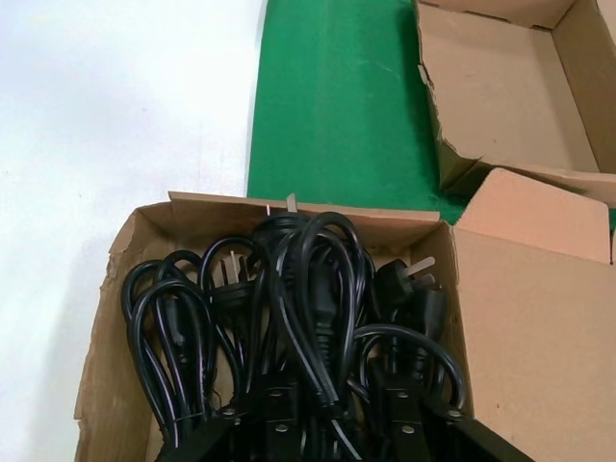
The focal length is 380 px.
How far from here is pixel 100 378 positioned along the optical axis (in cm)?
19.9

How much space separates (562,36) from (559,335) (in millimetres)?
360

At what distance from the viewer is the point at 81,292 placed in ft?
0.811

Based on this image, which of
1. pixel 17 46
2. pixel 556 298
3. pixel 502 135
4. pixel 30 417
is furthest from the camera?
pixel 502 135

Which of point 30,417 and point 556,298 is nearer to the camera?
point 30,417

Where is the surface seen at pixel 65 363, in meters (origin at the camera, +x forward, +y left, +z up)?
(0.231, 0.151, -0.081)

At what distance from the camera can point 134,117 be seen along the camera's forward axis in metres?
0.302

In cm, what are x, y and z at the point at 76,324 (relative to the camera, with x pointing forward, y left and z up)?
(24.0, 15.0, -5.9)

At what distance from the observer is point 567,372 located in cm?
25.3

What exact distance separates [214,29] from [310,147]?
15.3 cm

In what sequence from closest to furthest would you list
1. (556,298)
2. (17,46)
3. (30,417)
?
1. (30,417)
2. (556,298)
3. (17,46)

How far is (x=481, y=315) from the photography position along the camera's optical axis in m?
0.238

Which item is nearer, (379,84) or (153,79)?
(153,79)

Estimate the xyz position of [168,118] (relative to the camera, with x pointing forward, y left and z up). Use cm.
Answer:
(30.8, 11.6, 9.4)

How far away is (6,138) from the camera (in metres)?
0.277

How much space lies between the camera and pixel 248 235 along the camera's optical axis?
0.866ft

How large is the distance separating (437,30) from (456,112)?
0.109 meters

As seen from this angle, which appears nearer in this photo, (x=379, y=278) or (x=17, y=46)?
(x=379, y=278)

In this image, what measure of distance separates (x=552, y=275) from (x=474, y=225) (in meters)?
0.082

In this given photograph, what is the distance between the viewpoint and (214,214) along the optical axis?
0.772 ft

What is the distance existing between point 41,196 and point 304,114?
8.40 inches

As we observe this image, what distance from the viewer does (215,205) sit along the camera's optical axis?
0.744 feet

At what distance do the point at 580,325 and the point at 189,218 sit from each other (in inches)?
11.40
